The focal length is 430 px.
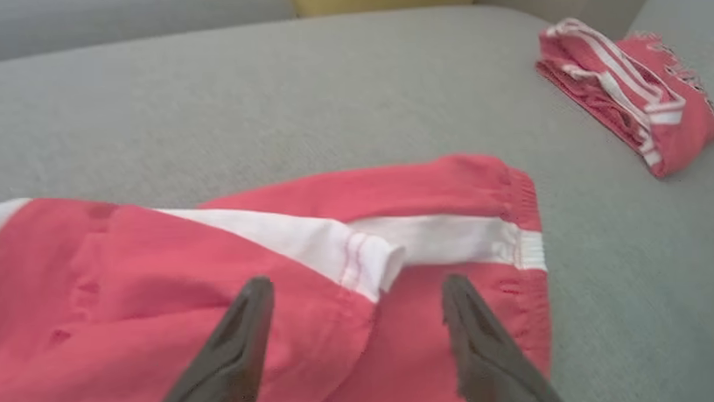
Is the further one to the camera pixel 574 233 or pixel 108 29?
pixel 108 29

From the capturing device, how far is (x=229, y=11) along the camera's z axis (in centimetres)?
59.6

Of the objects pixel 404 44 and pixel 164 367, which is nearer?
pixel 164 367

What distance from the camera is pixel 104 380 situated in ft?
0.405

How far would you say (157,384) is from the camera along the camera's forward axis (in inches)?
4.99

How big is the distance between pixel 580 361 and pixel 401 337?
137 millimetres

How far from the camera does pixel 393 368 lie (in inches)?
6.04

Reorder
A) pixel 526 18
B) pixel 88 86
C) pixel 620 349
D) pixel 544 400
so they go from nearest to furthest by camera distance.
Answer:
pixel 544 400, pixel 620 349, pixel 88 86, pixel 526 18

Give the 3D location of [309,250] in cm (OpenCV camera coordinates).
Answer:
(-1.6, 1.7, 14.6)

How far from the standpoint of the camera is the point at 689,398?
23.9cm

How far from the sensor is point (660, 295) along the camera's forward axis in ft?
0.931

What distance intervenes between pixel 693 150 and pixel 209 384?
1.459 feet

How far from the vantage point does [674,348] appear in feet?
0.852

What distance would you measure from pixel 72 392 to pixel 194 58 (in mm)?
282

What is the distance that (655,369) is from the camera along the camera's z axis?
245 mm

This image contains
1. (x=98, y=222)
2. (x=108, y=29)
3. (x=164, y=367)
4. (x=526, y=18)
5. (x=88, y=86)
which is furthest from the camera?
(x=526, y=18)

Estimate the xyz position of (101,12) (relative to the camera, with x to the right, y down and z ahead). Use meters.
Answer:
(-0.285, -0.209, 0.492)

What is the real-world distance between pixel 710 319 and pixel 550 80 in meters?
0.265

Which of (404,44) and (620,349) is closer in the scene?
(620,349)

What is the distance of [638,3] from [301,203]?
912 millimetres

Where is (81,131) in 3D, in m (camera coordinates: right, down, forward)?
(-0.165, -0.041, 0.259)

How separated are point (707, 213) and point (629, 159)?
0.077 metres

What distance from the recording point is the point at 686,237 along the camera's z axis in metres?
0.332
